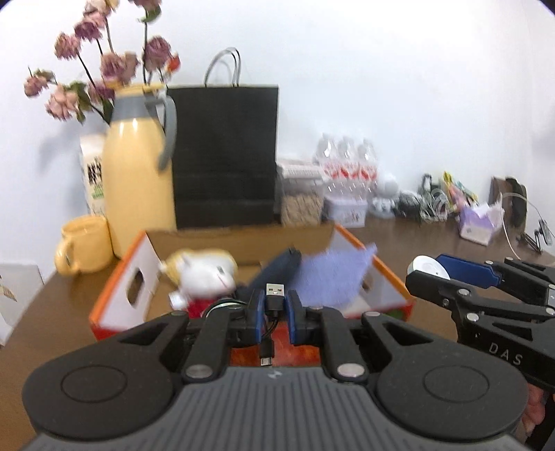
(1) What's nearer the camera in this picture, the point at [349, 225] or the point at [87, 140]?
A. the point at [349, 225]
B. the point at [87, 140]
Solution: B.
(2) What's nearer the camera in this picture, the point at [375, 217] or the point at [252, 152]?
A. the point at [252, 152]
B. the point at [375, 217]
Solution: A.
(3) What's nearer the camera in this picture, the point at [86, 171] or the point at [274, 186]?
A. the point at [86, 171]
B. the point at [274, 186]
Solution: A.
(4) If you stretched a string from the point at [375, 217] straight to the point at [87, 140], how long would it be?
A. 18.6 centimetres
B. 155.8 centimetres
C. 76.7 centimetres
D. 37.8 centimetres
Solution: C.
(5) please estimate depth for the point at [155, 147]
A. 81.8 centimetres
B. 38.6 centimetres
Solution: B.
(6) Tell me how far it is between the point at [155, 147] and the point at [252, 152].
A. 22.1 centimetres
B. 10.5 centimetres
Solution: A.
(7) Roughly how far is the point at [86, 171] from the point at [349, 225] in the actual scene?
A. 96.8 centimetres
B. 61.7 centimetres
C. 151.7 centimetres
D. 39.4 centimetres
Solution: B.
